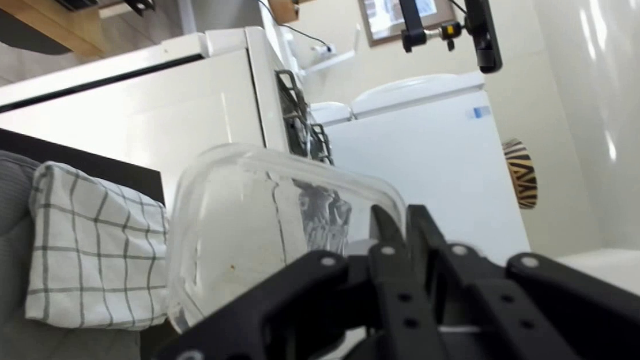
What is the distance between the camera and the folded checkered cloth @ [97, 253]? Give it in meters. Roughly is fine. -> 0.4
Need the farther of the point at [376, 19] and the point at [449, 82] from the camera. -> point at [376, 19]
How far does the point at [604, 20] lie from the point of view of this shot? Give it in meters. Roughly is fine. -> 1.8
What's the range from the camera to the point at [105, 318]? Give it in meters. Roughly is fine. -> 0.4
How far is the point at [553, 195] from where the picture was taken? Give it in meters. Roughly is fine. -> 2.2
Please report the distance between the lens and the point at [629, 108]. Give it in meters. Roughly is fine. -> 1.7
Please report the distance between the lens and the point at [324, 218]. Give it in meters. Roughly is fine. -> 0.2
